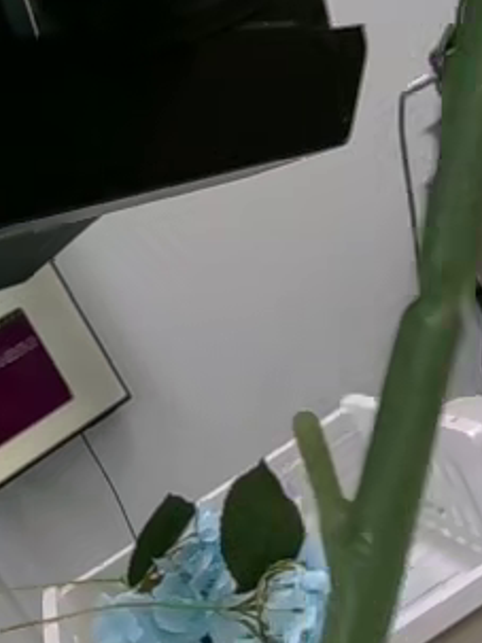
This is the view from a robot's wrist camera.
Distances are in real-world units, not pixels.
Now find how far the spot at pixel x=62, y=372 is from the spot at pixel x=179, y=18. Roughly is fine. 2.1 metres
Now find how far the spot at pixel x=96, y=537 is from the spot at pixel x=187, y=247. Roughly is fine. 0.9 metres
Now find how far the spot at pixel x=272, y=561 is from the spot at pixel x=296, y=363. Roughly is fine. 1.8 metres
